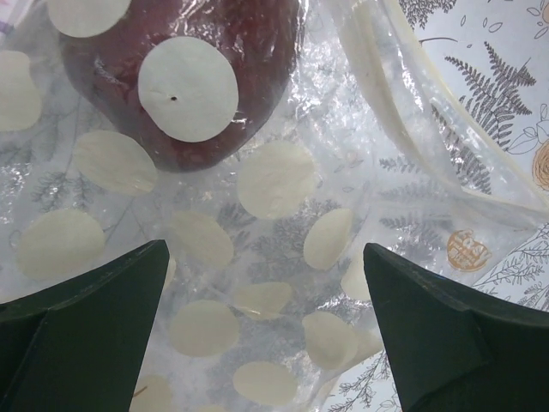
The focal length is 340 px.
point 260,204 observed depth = 19.0 cm.
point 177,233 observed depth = 18.3 cm.
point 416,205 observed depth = 21.6 cm.
